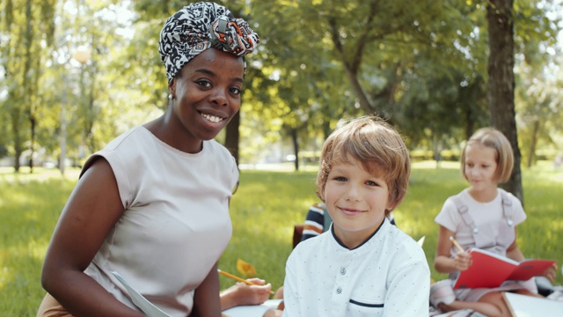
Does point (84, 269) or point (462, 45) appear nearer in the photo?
point (84, 269)

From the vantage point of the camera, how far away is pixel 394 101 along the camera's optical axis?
17453 millimetres

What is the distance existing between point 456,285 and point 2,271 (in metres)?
3.12

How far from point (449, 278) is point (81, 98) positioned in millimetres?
16705

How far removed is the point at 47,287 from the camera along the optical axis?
1775mm

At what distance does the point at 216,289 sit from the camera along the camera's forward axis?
7.39ft

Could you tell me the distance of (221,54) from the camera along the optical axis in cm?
198

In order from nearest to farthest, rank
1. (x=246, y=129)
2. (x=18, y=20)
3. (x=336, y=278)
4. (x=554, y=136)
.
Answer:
(x=336, y=278) → (x=18, y=20) → (x=246, y=129) → (x=554, y=136)

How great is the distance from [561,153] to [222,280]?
140 ft

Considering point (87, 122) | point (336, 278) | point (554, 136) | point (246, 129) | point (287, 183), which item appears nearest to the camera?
point (336, 278)

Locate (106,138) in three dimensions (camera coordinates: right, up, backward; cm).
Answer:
(-651, 73, -2172)

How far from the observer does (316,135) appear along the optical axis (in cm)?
2973

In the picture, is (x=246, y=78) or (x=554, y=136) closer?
(x=246, y=78)

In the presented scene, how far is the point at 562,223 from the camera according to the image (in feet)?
21.8

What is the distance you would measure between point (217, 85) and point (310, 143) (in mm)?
36941

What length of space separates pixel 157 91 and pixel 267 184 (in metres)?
4.18

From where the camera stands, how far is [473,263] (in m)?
2.91

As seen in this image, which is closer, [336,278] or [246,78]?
[336,278]

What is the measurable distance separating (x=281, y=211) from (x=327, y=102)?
9261 millimetres

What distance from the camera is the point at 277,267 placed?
4547 mm

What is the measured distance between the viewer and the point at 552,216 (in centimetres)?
732

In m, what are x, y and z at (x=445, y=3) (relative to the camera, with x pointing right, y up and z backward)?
(2.31, 2.17, -8.23)

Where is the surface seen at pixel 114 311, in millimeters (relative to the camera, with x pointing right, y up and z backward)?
(-504, -461, -1769)
